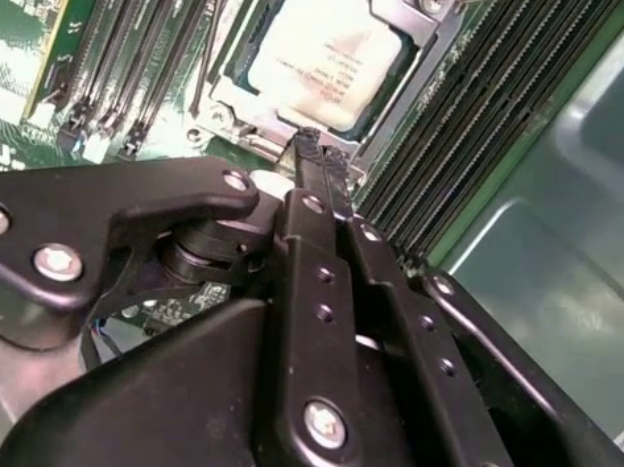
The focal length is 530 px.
distance camera to pixel 326,300:
87 millimeters.
pixel 162,226 distance from viewpoint:
97 millimeters.
measured depth of pixel 500,87:
195 millimeters.
pixel 326,300–pixel 94,449 distance:
44 millimeters.
measured depth of pixel 94,449:
53 millimeters.
measured depth of pixel 540,222:
194 millimeters.
